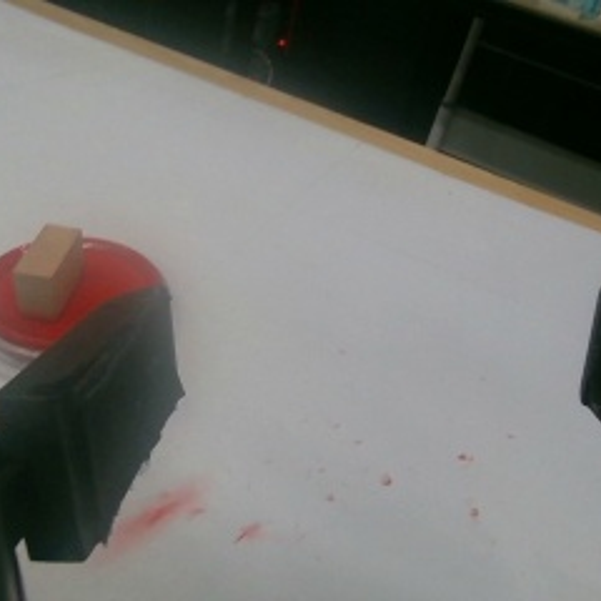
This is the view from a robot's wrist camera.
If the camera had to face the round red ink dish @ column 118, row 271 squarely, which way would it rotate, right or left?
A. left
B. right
A.

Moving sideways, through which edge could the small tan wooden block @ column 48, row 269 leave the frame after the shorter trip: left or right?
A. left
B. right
A.

